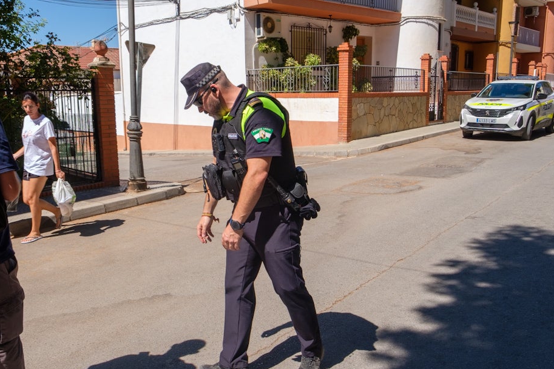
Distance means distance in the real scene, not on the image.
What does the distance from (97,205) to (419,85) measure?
1466 cm

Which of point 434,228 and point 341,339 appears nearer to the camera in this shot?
point 341,339

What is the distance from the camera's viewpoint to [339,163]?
12.8 m

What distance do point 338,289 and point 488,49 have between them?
100 ft

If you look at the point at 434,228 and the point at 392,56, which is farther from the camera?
the point at 392,56

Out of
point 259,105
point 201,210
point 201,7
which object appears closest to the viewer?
point 259,105

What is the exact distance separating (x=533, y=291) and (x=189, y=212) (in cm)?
488

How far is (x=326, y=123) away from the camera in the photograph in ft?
53.5

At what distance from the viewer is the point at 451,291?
15.0 ft

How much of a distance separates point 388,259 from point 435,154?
8.60 meters

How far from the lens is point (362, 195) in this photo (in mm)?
8779

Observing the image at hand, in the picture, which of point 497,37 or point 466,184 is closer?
point 466,184

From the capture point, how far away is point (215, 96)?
3.05 meters

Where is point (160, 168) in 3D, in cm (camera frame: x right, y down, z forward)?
(-300, -42, 1401)

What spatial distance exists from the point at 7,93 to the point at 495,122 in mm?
12291

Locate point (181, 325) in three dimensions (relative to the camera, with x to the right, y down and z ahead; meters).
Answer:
(-0.71, 1.05, 4.02)

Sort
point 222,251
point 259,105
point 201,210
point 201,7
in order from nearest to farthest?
point 259,105, point 222,251, point 201,210, point 201,7

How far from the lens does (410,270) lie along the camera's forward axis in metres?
5.12

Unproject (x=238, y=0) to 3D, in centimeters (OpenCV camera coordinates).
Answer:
(-125, -599, 1793)

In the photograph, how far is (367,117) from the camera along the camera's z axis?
16.9 meters

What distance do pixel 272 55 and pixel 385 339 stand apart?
52.3 ft

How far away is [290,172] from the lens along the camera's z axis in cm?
313

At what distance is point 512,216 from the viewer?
7021 mm
